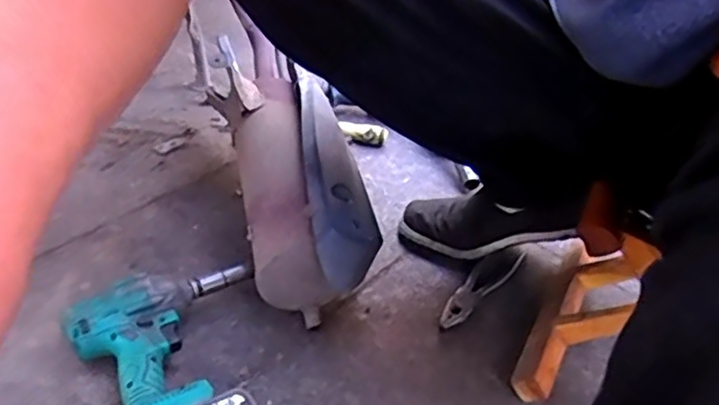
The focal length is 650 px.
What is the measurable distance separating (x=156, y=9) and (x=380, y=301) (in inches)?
21.39

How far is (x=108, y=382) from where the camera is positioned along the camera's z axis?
0.636 m

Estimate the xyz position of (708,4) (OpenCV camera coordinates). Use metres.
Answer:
(0.132, -0.075, 0.247)

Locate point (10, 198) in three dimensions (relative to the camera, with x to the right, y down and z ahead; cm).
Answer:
(-12.3, -0.1, 23.1)

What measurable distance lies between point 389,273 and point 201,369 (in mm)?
260

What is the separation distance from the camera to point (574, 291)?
771 millimetres

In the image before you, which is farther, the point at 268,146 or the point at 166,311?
the point at 268,146

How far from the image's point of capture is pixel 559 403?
0.673 m

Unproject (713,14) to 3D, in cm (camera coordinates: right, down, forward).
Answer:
(13.5, -7.2, 24.9)

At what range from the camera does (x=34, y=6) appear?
23.8cm

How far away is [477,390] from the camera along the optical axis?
0.682m

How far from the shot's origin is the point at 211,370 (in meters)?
0.665

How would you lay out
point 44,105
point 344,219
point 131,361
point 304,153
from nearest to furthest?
point 44,105, point 131,361, point 344,219, point 304,153

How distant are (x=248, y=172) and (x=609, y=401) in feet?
1.758

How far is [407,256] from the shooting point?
84.6 centimetres

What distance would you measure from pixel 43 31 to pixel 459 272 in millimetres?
646

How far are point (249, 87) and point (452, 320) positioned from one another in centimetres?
39.8

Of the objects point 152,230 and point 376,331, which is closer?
point 376,331

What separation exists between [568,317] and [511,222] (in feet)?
0.469

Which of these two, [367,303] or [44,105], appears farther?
[367,303]

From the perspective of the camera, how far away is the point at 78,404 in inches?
24.10

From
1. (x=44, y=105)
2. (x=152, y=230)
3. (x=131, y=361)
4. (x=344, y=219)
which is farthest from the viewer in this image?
(x=152, y=230)

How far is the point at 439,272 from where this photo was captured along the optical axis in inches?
32.39
